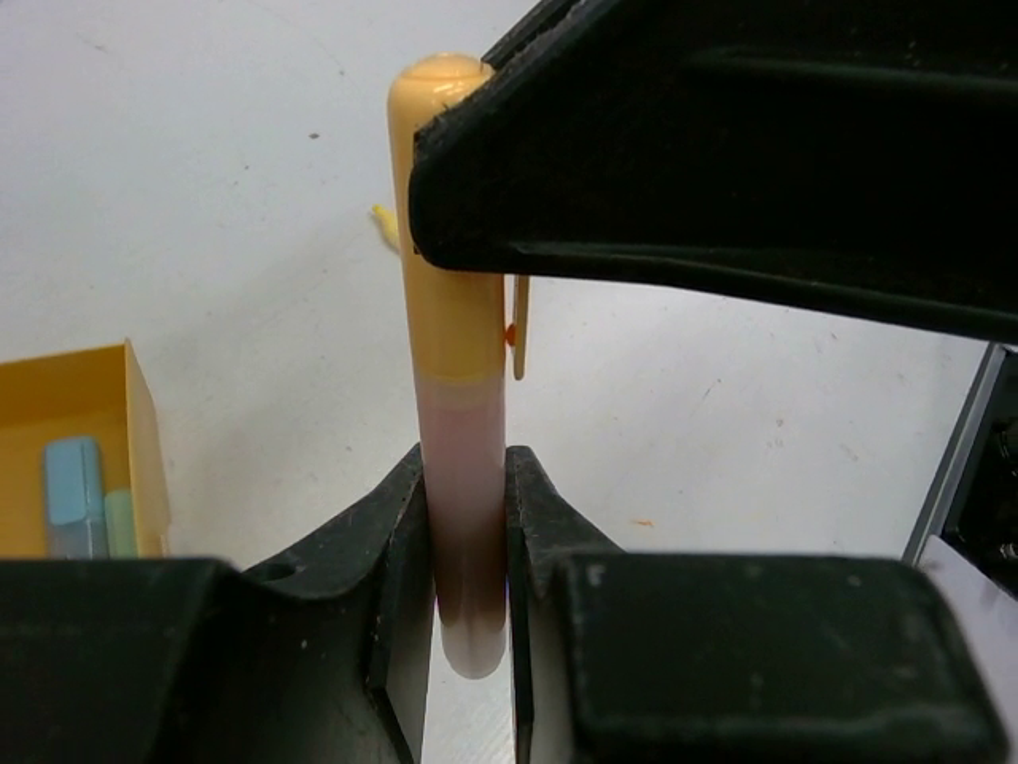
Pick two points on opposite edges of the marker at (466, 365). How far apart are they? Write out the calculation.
Actual size ≈ 1.4 cm
Opposite edges: (414, 368), (505, 363)
Size in the image = √((505 - 414)² + (368 - 363)²) = 91 px
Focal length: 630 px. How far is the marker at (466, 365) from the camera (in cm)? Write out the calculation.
Distance = focal length × actual size / size in the image = 630 × 1.4 / 91 = 9.7 cm
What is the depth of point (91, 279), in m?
0.35
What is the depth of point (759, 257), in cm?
7.3
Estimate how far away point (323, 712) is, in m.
0.06
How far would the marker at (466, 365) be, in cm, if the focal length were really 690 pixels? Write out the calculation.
Distance = focal length × actual size / size in the image = 690 × 1.4 / 91 = 10.6 cm
